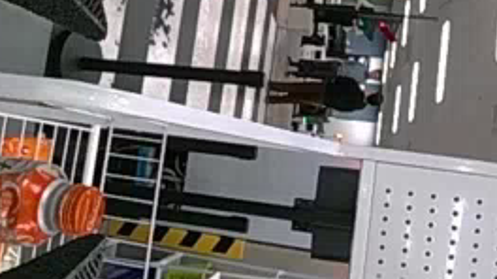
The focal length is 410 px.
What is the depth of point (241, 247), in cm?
213.7
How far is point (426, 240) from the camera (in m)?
0.455
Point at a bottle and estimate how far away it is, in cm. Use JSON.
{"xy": [2, 198], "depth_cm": 28.4}
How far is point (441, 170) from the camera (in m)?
0.460
